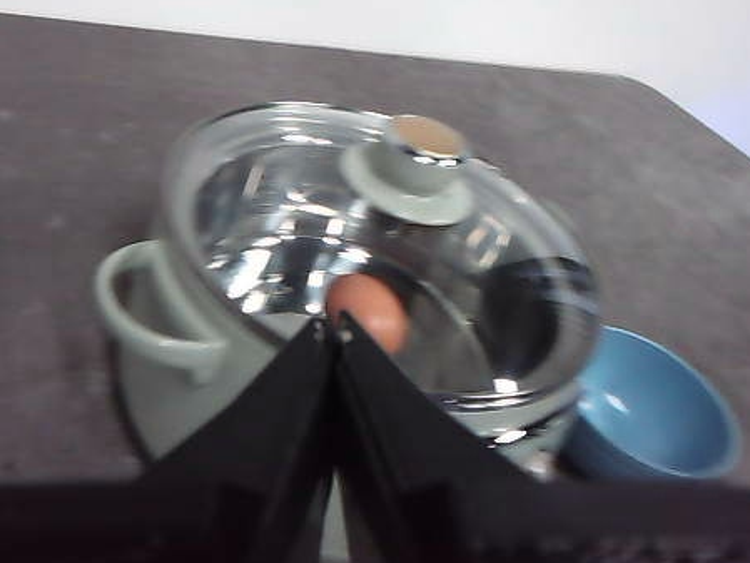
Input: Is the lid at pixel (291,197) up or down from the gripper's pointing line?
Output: down
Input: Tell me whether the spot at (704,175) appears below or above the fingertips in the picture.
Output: above
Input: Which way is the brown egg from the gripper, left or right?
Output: right
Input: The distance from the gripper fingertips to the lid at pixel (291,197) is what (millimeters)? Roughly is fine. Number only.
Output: 338
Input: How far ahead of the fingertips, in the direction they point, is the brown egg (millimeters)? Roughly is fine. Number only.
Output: 269
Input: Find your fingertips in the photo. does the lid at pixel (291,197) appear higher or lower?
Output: higher
